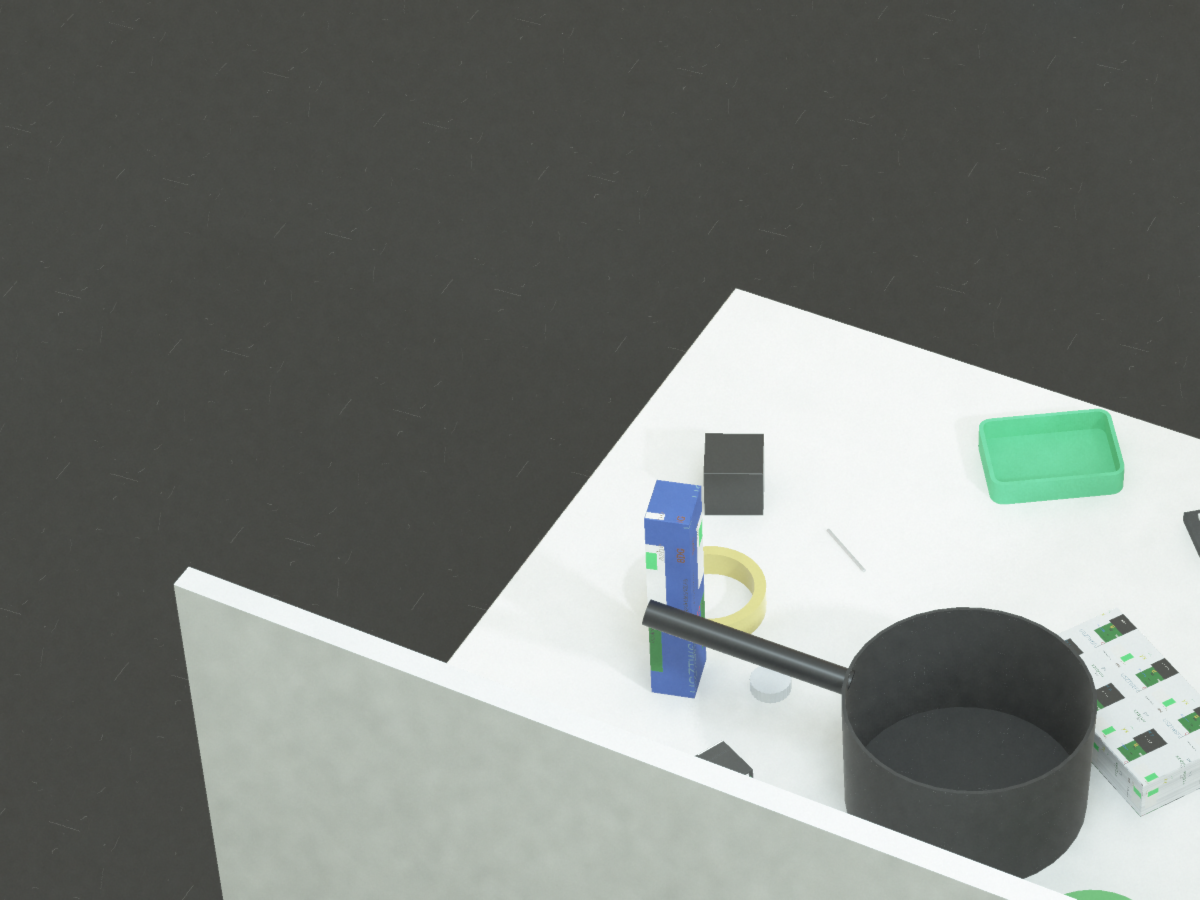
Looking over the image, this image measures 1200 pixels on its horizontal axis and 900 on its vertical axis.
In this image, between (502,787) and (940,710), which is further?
(940,710)

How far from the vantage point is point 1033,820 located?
3.157 metres

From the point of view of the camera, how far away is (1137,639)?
10.941 feet

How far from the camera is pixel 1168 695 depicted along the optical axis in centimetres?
328.8

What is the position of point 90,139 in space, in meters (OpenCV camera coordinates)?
(-0.621, -0.378, 4.965)

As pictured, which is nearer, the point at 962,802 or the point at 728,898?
the point at 728,898

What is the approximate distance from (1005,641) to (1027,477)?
0.289 meters

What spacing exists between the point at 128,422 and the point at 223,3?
776 mm

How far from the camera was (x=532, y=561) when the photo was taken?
3.482 meters

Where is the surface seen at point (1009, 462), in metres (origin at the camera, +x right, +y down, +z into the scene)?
(0.356, 0.011, 3.543)

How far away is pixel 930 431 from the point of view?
358.0 centimetres

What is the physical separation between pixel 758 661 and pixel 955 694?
0.642ft

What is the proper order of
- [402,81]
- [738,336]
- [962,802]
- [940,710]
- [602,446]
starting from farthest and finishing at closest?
[402,81] → [602,446] → [738,336] → [940,710] → [962,802]

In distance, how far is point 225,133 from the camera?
4.964 meters

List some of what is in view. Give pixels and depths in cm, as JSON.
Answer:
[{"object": "tray", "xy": [1051, 456], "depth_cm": 354.6}]

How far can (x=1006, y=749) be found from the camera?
329.9cm

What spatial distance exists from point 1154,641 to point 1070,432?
0.843 feet

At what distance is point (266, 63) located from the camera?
5.061 metres
